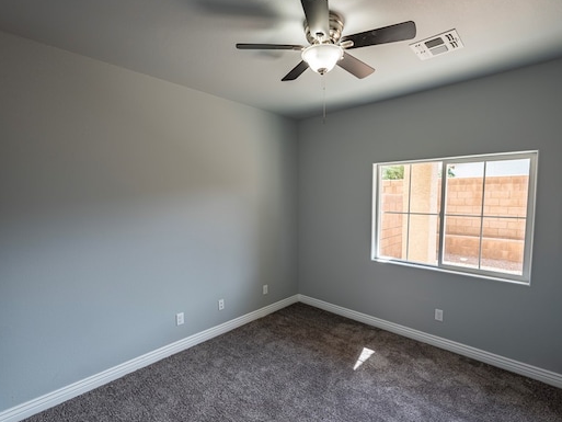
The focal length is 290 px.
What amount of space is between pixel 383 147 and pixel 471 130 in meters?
0.83

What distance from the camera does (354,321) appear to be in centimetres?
339

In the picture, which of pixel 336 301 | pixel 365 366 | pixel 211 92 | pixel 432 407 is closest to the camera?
pixel 432 407

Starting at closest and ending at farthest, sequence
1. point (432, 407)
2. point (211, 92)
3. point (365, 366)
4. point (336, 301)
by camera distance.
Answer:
point (432, 407), point (365, 366), point (211, 92), point (336, 301)

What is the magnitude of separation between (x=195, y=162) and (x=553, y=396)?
139 inches

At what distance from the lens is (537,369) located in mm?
2227

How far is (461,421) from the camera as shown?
1.84 m

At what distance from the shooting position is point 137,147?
2506 mm

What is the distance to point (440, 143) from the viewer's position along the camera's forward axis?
272 cm

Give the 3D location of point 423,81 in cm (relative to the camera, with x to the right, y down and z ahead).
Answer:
(128, -115, 257)

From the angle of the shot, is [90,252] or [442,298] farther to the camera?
[442,298]

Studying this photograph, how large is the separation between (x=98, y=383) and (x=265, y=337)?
4.87 ft

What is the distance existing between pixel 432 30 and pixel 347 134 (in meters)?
1.65

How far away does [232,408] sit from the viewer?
203 centimetres

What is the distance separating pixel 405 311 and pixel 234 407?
6.38ft

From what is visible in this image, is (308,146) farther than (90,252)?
Yes

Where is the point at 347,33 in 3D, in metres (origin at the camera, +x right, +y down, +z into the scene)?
(0.43, -1.13, 1.87)

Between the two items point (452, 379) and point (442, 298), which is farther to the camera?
point (442, 298)

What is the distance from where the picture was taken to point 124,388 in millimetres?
2267

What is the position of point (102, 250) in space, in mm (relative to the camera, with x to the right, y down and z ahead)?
(-1406, 316, 2339)

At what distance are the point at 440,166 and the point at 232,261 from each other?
2.38 metres

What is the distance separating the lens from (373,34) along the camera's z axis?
4.95 ft

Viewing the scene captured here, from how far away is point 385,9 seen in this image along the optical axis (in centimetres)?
162
